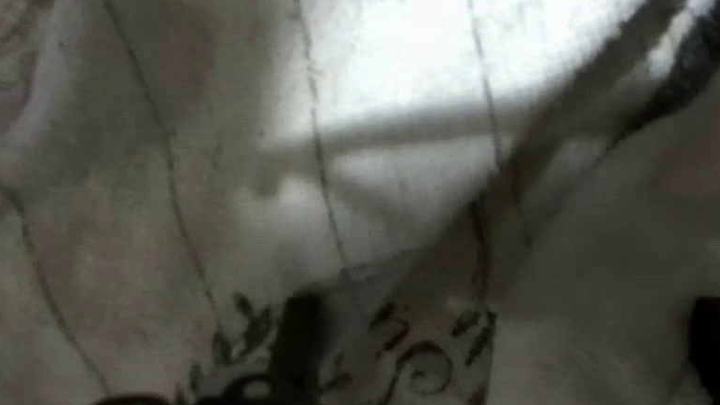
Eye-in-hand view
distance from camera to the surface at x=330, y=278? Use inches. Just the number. 5.9
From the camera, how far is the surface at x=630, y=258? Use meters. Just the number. 0.155
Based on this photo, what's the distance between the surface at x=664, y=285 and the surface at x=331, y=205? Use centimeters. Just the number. 7.8
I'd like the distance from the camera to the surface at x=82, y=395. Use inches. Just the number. 6.6
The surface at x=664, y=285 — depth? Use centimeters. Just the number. 15.4
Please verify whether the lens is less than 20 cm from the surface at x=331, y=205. Yes
